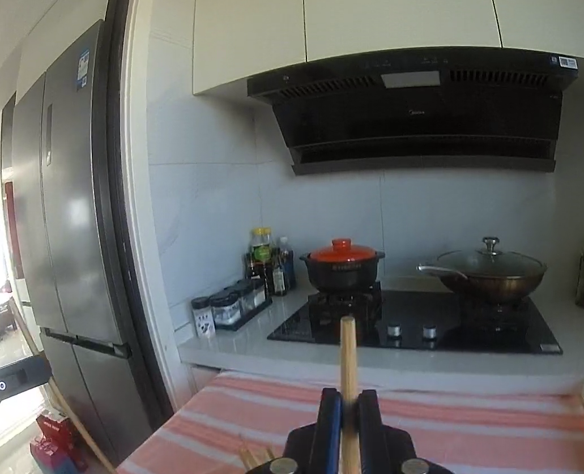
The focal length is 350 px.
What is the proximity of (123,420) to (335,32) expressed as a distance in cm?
144.9

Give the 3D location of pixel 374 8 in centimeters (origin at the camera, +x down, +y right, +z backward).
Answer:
(-61.8, 18.1, -75.8)

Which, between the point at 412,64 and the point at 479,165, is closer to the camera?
the point at 412,64

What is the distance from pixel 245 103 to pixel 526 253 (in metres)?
1.155

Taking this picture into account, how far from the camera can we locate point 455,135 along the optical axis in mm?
943

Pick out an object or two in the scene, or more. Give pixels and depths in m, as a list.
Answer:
- wok (489, 274): 0.724 m
- red-lidded pot (345, 268): 0.944 m
- fridge (64, 254): 1.043 m

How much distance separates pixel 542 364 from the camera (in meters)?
0.563

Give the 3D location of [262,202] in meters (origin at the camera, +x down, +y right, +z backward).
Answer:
(-0.140, -0.120, -1.400)

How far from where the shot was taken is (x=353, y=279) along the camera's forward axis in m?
0.957

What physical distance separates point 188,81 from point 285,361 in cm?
87.8

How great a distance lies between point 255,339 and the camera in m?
0.910

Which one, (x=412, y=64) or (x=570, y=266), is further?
(x=570, y=266)

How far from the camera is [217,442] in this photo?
1.861 ft

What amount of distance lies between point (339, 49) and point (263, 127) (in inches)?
23.48

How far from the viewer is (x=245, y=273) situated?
1.279 metres

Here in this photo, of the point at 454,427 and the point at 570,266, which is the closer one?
the point at 454,427

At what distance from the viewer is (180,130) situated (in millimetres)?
982

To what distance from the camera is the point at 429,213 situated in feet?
3.752
